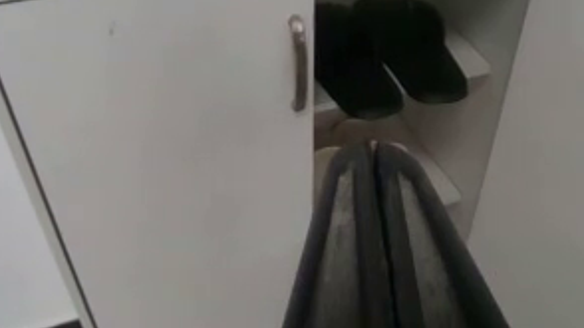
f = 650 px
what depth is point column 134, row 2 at Around 50.3 centimetres
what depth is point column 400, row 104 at Around 73.1 centimetres
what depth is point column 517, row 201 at Around 83.7 centimetres
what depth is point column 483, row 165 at Around 86.4 centimetres
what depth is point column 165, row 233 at Around 66.6 centimetres
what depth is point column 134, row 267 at Around 67.8 centimetres
